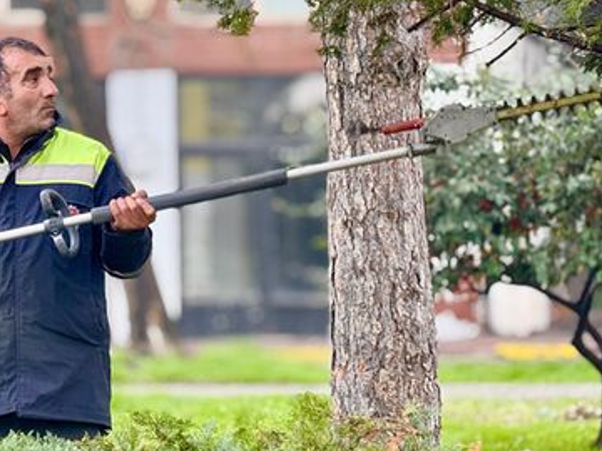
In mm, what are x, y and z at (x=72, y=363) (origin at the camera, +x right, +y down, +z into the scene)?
(-677, 409, 13623)

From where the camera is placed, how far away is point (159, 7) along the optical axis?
209 feet

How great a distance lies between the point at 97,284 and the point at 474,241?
37.9 feet

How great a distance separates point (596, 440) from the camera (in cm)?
2585

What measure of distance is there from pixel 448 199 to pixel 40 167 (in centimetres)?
1154

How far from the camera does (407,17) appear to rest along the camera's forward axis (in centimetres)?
1760

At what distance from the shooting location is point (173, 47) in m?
63.9

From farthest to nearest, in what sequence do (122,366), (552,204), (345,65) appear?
(122,366)
(552,204)
(345,65)

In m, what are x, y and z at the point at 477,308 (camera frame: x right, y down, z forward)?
(2.29, 1.07, 59.66)

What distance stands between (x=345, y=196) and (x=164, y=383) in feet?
78.8

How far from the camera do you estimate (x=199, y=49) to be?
64.2 metres

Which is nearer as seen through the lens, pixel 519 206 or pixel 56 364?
pixel 56 364

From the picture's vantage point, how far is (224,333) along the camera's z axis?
6289cm

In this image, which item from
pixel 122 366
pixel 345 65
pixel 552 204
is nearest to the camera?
pixel 345 65

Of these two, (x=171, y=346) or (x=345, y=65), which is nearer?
(x=345, y=65)

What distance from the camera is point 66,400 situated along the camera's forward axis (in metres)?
13.5

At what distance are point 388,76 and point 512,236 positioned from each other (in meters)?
8.17

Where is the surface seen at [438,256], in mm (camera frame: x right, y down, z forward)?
(770, 173, 25679)

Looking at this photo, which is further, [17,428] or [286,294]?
[286,294]

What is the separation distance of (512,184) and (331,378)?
7.37 m

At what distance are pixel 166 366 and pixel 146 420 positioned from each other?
33.5m

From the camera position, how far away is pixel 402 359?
17.8 metres

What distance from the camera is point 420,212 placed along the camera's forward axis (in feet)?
58.6
